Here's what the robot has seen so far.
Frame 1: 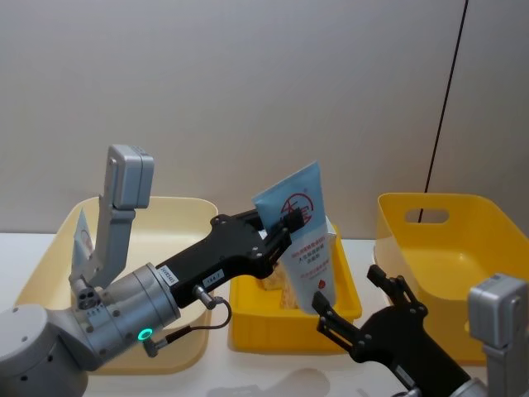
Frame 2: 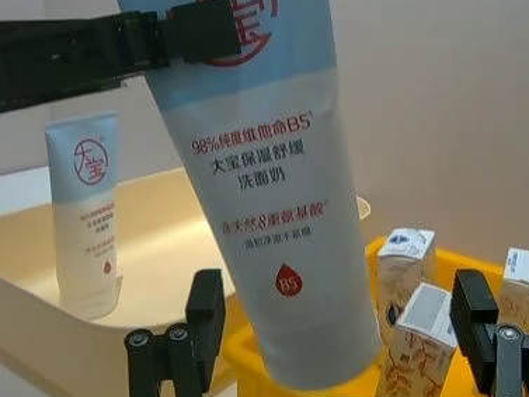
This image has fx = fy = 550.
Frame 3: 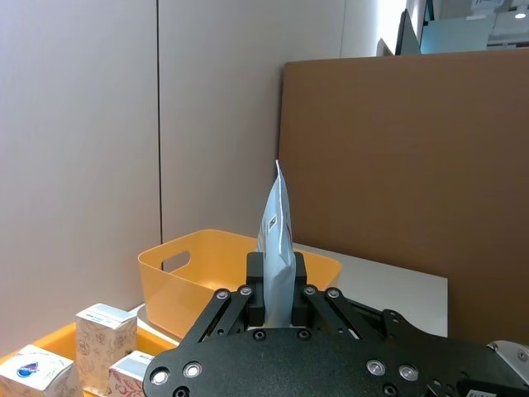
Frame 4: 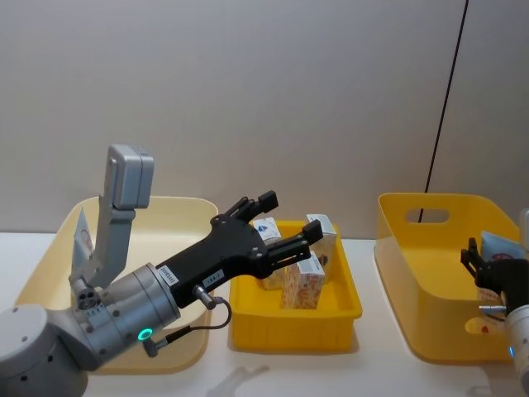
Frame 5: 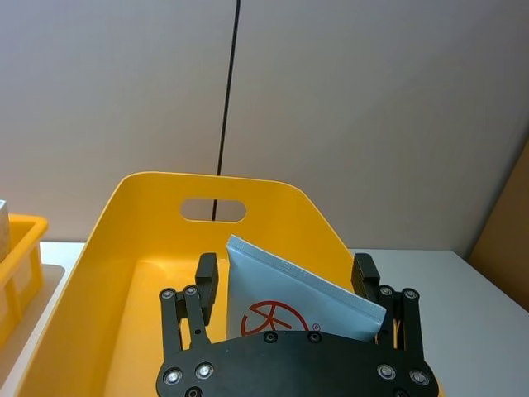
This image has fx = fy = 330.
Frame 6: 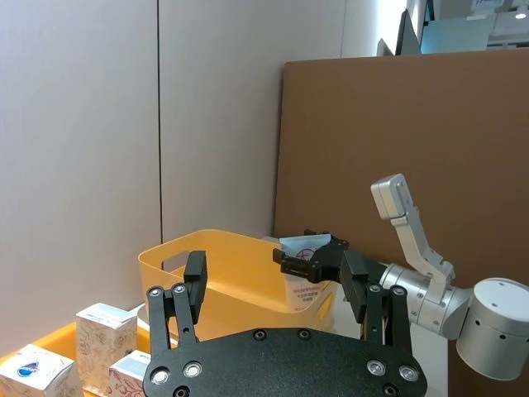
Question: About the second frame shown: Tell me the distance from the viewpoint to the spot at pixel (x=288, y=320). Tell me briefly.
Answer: Roughly 7.8 inches.

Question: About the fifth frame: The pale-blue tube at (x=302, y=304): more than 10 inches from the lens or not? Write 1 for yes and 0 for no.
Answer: 0

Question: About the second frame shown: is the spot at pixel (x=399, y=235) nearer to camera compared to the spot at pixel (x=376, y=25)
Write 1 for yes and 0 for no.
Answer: 1

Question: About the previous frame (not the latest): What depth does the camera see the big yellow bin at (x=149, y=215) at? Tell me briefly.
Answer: Maybe 14.7 inches.

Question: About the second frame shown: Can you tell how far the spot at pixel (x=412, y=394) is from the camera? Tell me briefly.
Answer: About 12.4 inches.

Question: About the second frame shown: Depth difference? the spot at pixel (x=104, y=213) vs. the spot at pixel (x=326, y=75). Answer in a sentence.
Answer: It's 12.1 inches farther away.

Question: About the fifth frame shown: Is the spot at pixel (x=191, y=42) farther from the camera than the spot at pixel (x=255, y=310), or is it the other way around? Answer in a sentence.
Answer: The spot at pixel (x=191, y=42) is further away.

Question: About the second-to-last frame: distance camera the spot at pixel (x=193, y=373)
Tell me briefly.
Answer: Around 4.2 inches.

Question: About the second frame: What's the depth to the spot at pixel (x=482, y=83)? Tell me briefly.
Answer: About 19.6 inches.

